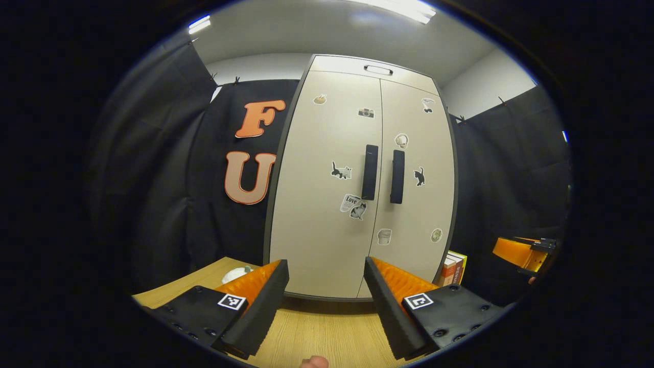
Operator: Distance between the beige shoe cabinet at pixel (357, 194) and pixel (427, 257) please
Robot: The distance is about 304 mm.
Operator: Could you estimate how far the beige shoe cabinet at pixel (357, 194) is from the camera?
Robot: The depth is 387 mm.
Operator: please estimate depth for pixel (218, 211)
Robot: Approximately 800 mm.
